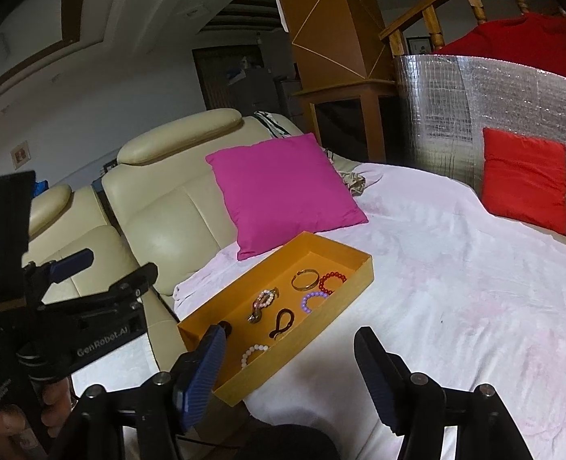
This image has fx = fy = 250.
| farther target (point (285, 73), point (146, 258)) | point (285, 73) |
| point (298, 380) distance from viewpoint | 33.5 centimetres |
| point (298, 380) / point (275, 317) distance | 14.3 centimetres |
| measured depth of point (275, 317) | 45.6 centimetres |
